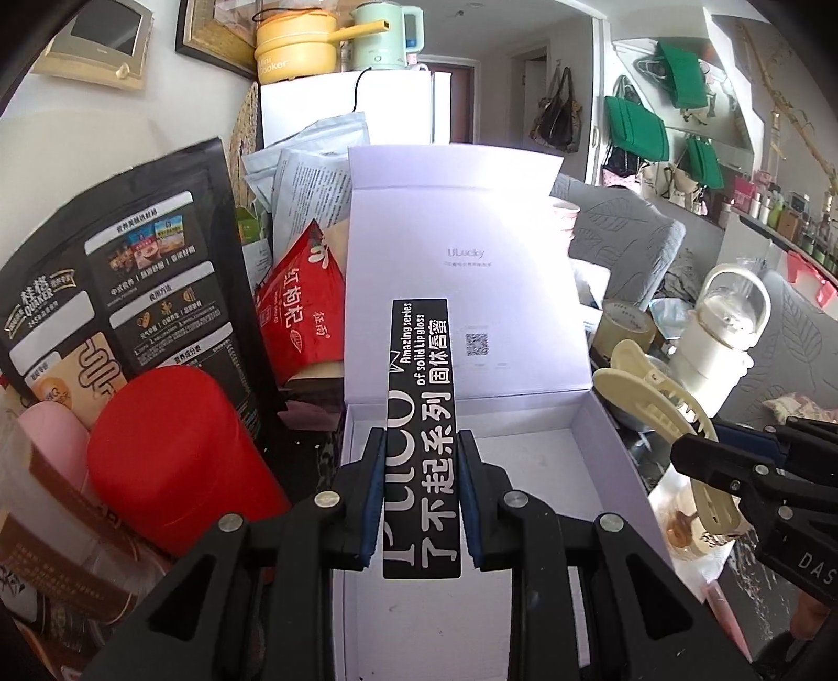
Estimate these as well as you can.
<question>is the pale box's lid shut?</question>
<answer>no, it's open</answer>
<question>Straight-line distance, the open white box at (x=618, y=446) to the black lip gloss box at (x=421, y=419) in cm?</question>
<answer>20.3 centimeters</answer>
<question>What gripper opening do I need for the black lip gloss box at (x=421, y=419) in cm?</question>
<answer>2.5 centimeters</answer>
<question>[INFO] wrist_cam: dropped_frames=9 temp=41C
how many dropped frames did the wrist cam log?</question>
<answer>The wrist cam logged 9 dropped frames.</answer>
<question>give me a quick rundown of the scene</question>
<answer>A black gripper is holding a narrow black box with white Chinese and English text in front of an open pale box. Around it is a cluttered surface with food pouches, a rounded red object, a roll of tape and a white bottle. Further back are grey patterned chairs, green bags hanging up and a yellow pot on top of a white appliance or cabinet.</answer>
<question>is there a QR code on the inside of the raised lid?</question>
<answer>Yes, there's a QR code printed on the lid.</answer>
